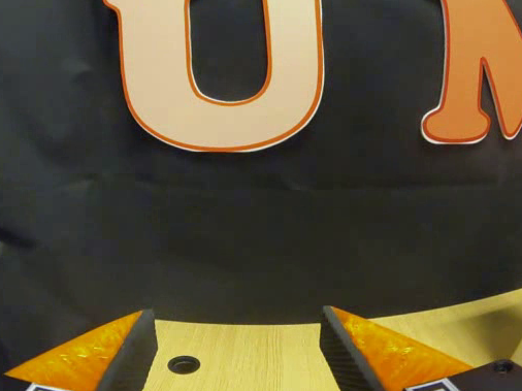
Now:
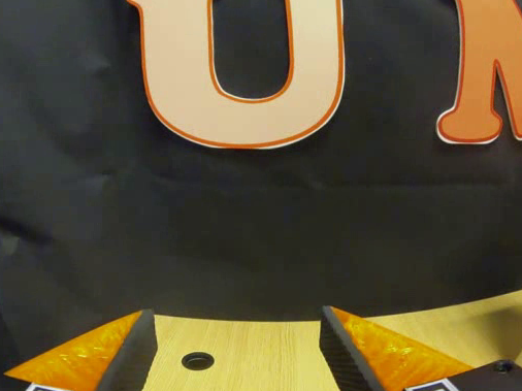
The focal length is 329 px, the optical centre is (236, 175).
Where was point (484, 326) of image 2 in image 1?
[475, 328]
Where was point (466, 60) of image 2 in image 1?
[452, 58]
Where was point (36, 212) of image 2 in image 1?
[20, 217]
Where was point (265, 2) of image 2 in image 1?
[243, 2]
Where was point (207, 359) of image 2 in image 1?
[194, 363]
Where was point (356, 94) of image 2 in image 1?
[337, 94]
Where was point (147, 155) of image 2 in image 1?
[128, 159]
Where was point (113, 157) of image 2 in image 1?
[96, 161]
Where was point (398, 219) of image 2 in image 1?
[384, 220]
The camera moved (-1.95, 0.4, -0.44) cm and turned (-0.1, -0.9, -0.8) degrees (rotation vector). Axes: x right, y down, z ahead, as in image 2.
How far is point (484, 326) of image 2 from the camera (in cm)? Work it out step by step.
Match in image 1: (475, 328)
Lens distortion: too large to triangulate
Depth by eye ≈ 42.2 cm
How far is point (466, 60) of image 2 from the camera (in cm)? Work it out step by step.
Match in image 1: (452, 58)
Lens distortion: too large to triangulate
Depth by eye ≈ 35.4 cm
